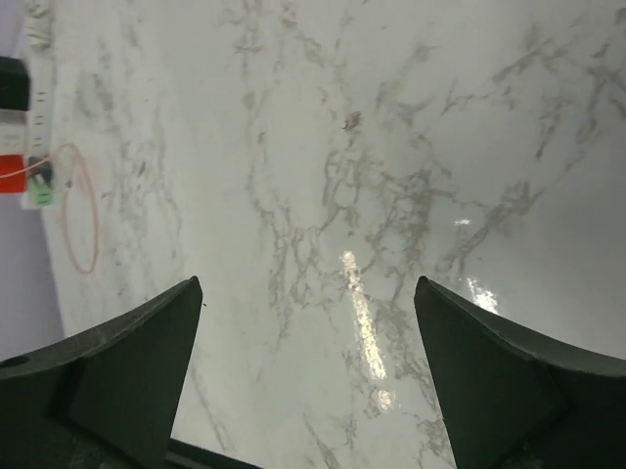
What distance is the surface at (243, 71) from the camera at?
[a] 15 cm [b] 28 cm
[b]

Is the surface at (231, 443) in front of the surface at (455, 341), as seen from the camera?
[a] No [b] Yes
[a]

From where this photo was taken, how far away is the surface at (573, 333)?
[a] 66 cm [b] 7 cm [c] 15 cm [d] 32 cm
[c]

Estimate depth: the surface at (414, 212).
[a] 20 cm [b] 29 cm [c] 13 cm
[a]

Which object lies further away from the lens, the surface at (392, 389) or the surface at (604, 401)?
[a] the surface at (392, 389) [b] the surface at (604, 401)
[a]

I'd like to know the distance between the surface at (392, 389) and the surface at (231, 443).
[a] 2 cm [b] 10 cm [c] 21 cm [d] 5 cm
[c]

